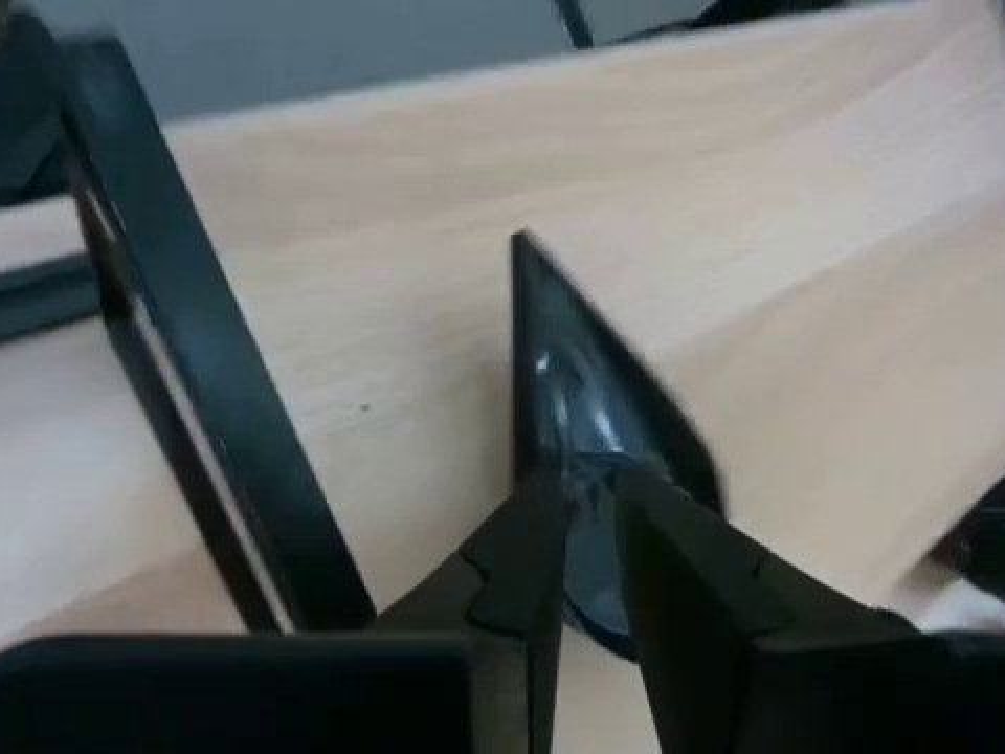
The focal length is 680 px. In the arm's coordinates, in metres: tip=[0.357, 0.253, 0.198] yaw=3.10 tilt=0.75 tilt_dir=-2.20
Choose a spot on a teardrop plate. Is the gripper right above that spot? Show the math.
Teardrop plate: at (581, 390)
Spot straight below the gripper: (473, 518)
Offset right in the picture ≈ 0.010 m
Offset up in the picture ≈ 0.023 m
Picture right, in the arm's axes = (cos(yaw), sin(yaw)) = (cos(3.10), sin(3.10)) = (-0.999, 0.042)
Picture up, in the arm's axes = (-sin(yaw), cos(yaw)) = (-0.042, -0.999)
Move = offset right × picture right + offset up × picture up = 0.010 × (-0.999, 0.042) + 0.023 × (-0.042, -0.999) = (-0.011, -0.023) m
New position = tip + move = (0.357, 0.253) + (-0.011, -0.023) = (0.346, 0.230) m
Length of the move = √((-0.011)² + (-0.023)²) = 0.025 m
Lined up (within 0.02 m)? 0.025 ≥ 0.02, so no
